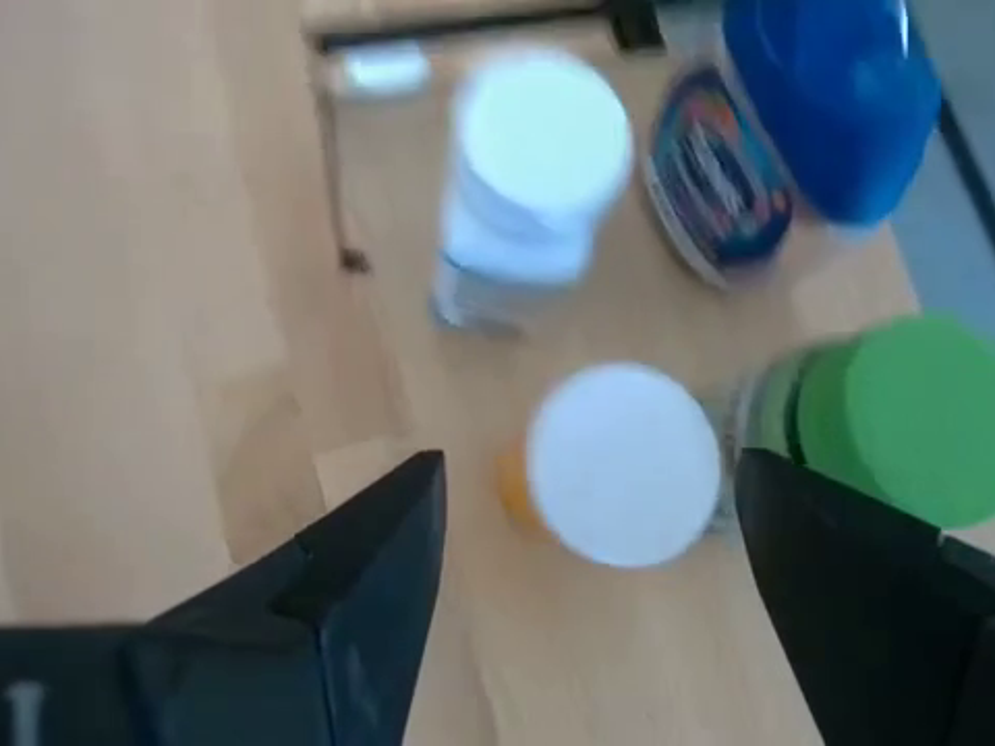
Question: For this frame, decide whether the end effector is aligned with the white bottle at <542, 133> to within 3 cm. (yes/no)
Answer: No.

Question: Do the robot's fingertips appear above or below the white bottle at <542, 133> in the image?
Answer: Below.

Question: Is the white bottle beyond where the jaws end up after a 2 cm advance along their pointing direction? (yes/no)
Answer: Yes.

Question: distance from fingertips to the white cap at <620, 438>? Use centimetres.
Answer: 4.0 cm.

